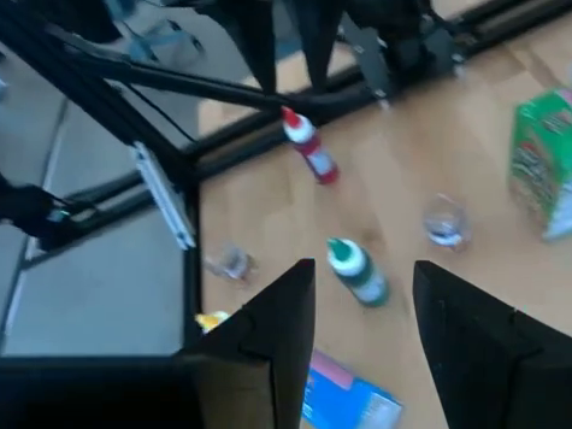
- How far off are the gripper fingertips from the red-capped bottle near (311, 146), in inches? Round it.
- 14 in
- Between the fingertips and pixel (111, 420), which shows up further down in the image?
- pixel (111, 420)
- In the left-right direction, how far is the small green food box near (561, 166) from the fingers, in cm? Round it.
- 15 cm to the right
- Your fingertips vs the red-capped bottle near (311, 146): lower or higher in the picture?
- lower
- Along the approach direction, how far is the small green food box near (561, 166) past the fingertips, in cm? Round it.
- 18 cm
